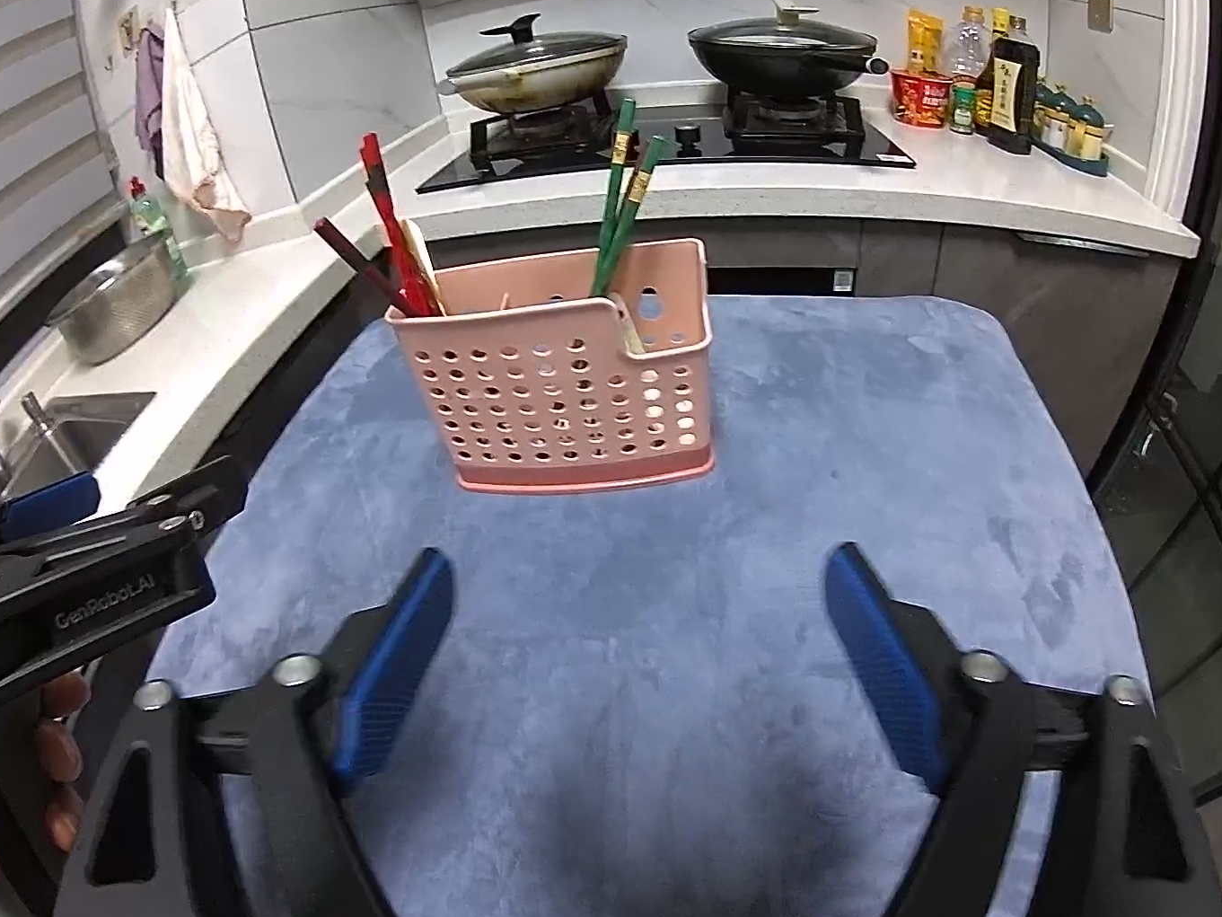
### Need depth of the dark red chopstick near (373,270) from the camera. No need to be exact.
about 28 cm

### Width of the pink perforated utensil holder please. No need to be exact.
about 18 cm

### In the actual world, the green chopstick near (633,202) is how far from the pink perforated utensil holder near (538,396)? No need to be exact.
about 12 cm

